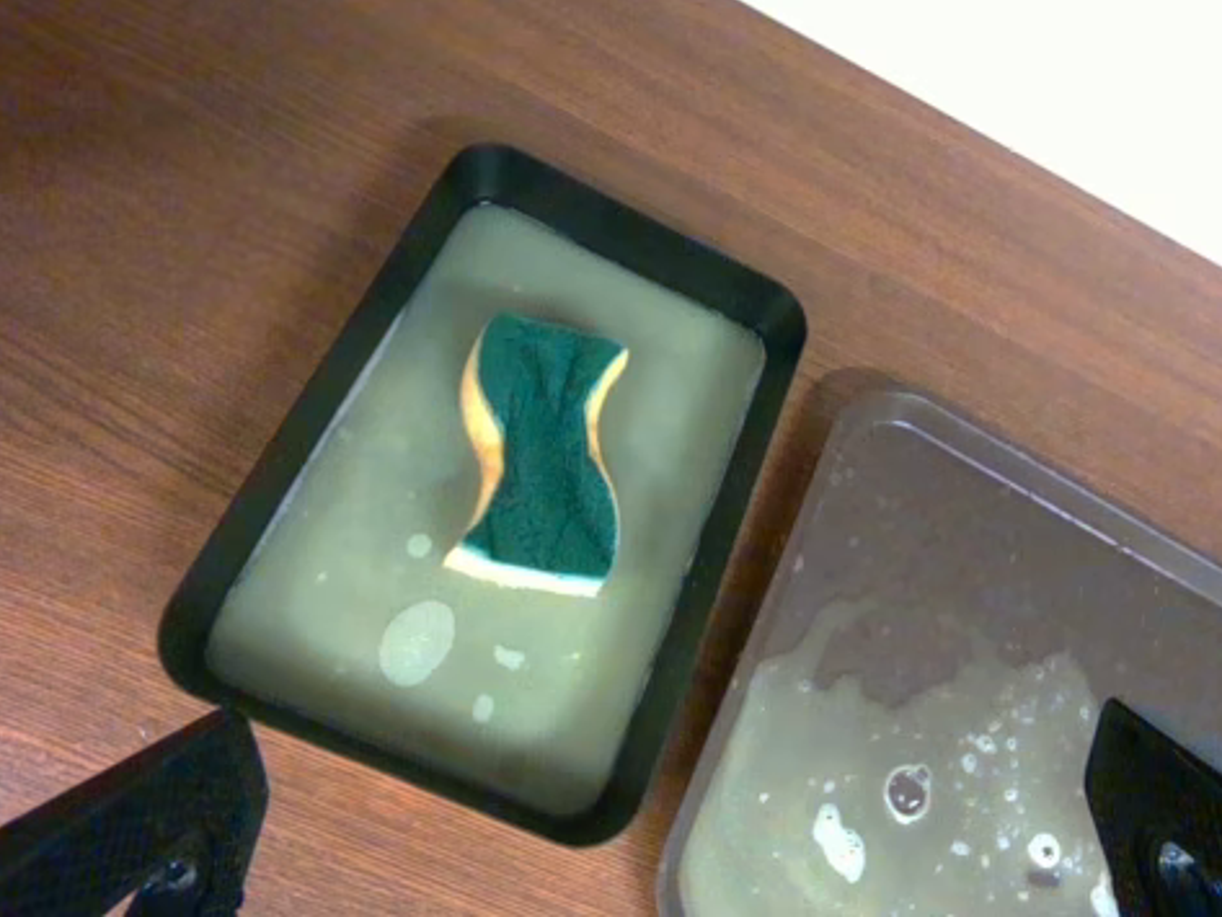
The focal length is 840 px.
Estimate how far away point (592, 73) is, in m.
0.481
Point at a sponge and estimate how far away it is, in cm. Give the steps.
Position in the image: (543, 370)
Endpoints: (528, 588), (551, 323)
Size in the image = √((551 − 528)² + (588 − 323)²) = 266 px
Physical size ≈ 11.7 cm
Depth = focal length × physical size / size in the image = 840 × 11.7 / 266 = 36.9 cm
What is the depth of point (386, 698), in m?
0.337
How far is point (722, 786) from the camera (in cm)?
36.6
